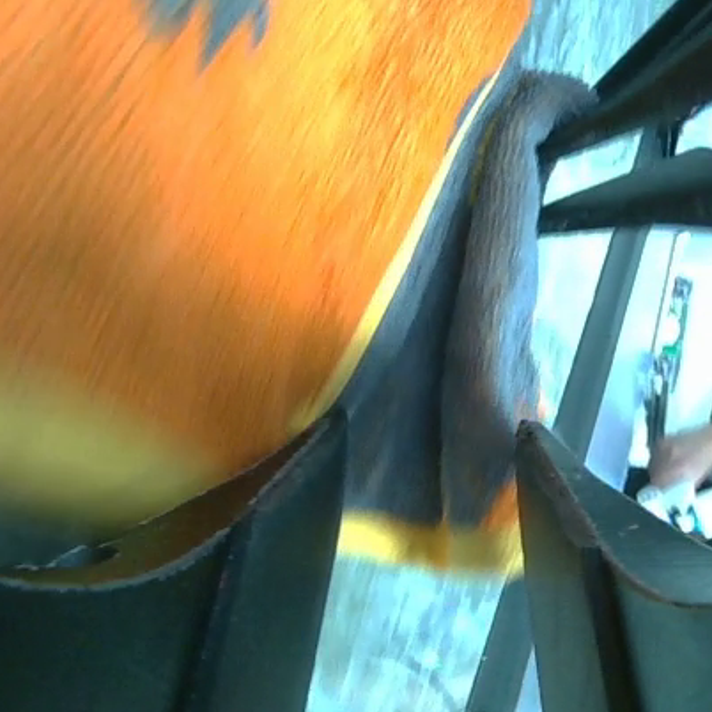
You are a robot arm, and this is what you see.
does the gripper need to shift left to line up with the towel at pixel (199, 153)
yes
